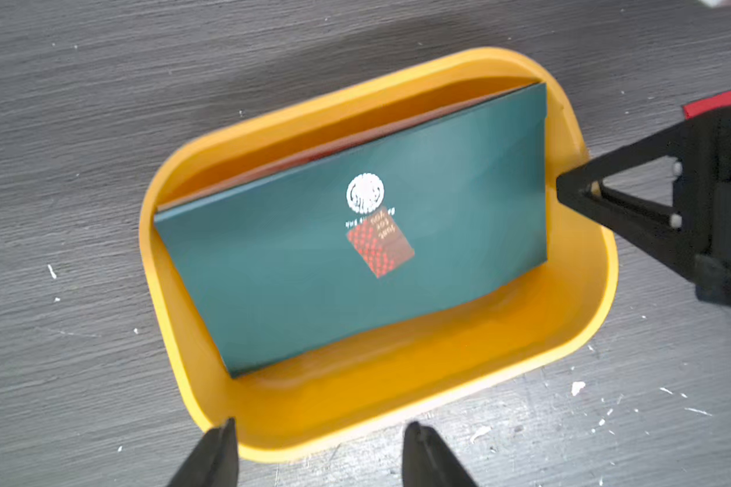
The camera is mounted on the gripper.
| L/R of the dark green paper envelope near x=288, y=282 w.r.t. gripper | left |
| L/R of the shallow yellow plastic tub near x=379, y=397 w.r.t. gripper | right |
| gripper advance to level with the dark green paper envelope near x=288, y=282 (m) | 0.118 |
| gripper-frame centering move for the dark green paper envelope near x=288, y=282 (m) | left: 0.012 and down: 0.032 |
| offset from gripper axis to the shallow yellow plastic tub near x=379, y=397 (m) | right: 0.038 and down: 0.087 |
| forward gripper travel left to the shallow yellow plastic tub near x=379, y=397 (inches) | 3.7 |
